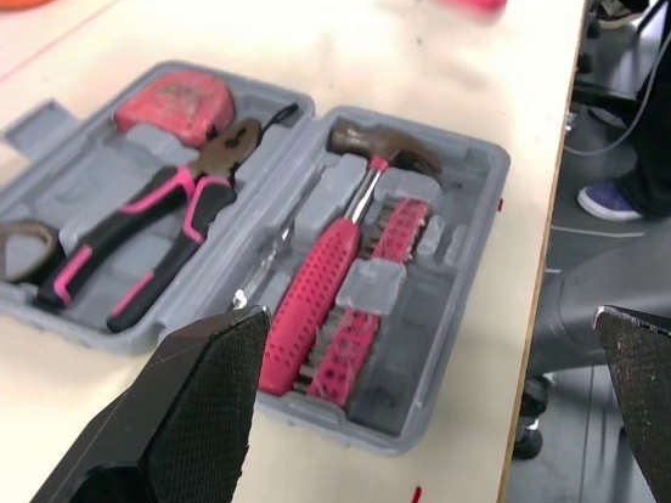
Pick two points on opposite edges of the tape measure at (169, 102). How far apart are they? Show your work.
True size ≈ 6.1 cm
Edges: (135, 94), (232, 118)
Size in the image = √((232 - 135)² + (118 - 94)²) = 100 px
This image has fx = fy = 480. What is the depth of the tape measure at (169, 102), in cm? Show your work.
Distance = focal length · true size / size in the image = 480 · 6.1 / 100 = 29.3 cm
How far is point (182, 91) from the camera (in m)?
0.305
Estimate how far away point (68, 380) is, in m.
0.209
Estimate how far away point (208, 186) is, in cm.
26.2
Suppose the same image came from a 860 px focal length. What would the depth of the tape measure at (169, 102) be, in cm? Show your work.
Distance = focal length · true size / size in the image = 860 · 6.1 / 100 = 52.5 cm
